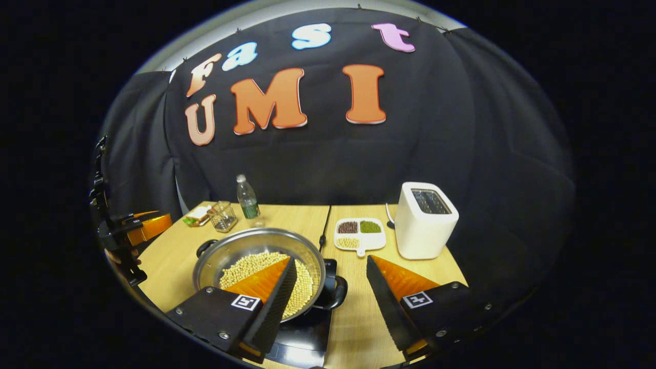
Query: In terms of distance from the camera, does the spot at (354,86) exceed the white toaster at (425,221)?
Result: Yes.
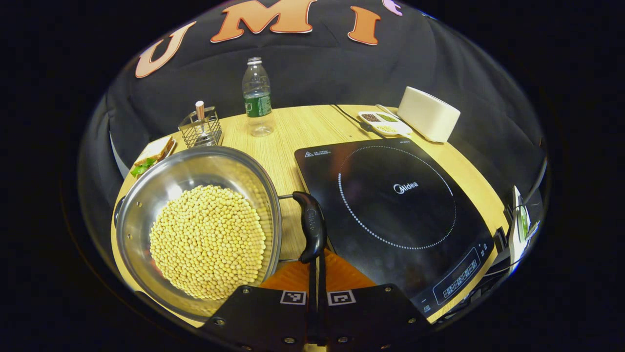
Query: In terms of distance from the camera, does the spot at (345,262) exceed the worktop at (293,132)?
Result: No.
